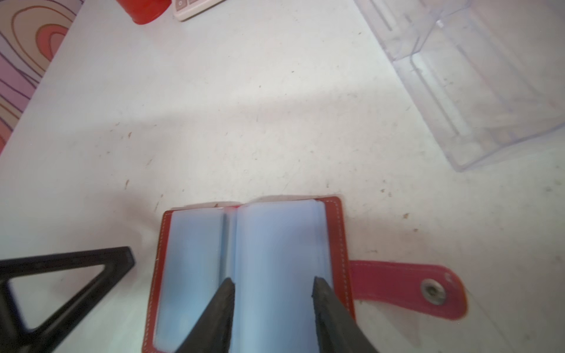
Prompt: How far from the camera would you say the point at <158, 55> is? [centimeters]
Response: Its depth is about 29 cm.

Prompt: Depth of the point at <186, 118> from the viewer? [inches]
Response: The camera is 9 in from the point at <186, 118>.

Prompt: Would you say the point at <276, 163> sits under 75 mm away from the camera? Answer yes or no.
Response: no

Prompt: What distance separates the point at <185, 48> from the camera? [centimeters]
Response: I'd estimate 27 cm.

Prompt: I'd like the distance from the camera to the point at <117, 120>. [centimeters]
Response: Its depth is about 27 cm.

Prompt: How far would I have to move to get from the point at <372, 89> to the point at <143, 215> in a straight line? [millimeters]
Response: They're about 242 mm apart.

